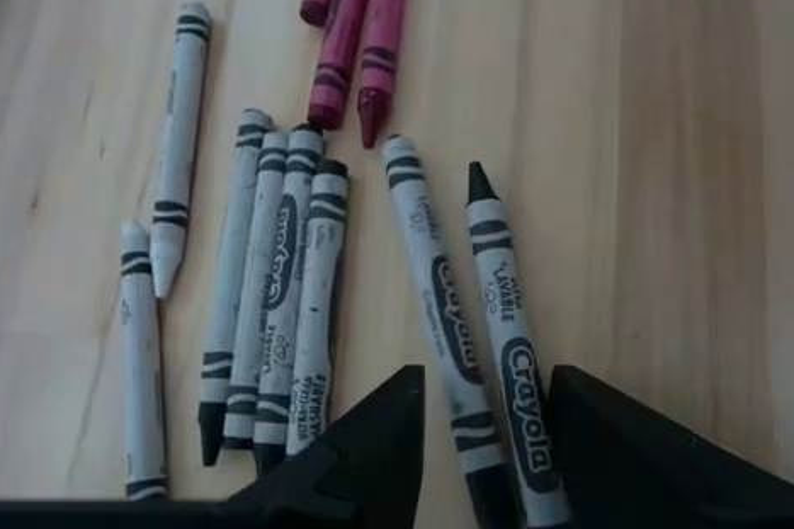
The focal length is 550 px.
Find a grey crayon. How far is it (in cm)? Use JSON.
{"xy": [254, 123], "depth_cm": 14.4}
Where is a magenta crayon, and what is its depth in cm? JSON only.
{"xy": [330, 92], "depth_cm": 13.8}
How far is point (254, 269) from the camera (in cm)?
13.2
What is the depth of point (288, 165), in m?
0.14
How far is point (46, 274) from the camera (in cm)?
16.6
